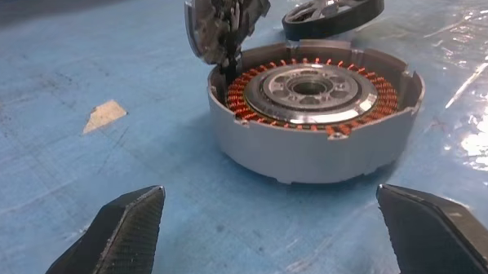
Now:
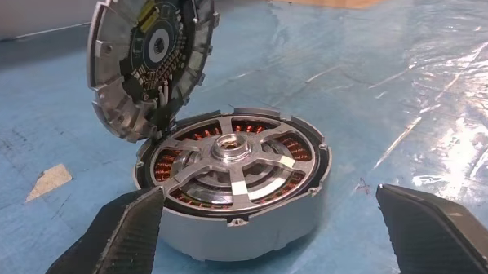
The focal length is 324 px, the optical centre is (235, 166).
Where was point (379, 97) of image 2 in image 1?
[437, 45]
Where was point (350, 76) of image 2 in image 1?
[402, 26]
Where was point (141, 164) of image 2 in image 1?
[214, 88]
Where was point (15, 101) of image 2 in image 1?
[52, 47]
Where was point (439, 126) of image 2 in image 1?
out of view
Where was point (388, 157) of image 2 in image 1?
[460, 98]
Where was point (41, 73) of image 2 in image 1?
[73, 23]
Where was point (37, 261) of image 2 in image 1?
[106, 185]
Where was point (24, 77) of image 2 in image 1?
[56, 26]
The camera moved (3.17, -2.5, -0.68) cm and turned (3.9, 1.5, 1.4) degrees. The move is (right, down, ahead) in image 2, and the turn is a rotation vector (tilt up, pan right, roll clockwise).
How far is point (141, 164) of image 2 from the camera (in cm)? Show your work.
Same point in image 1: (214, 88)
Lens distortion: small
Corrected for the turn = (214, 88) rotated by (-3.9, -1.5, -1.4) degrees = (204, 111)
Parallax in x = 204 - 141 = 63 px
Pixels from centre = 204 - 235 = -31 px
Depth = (focal length * move right - pixels from centre * move ahead) / parallax = (324 * 3.17 - (-31) * (-0.68)) / 63 = (1027.08 - 21.08) / 63 = 1006 / 63 = 16.0 cm
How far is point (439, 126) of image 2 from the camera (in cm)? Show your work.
Same point in image 1: out of view, so can't triangulate
Depth by eye ≈ 23.1 cm
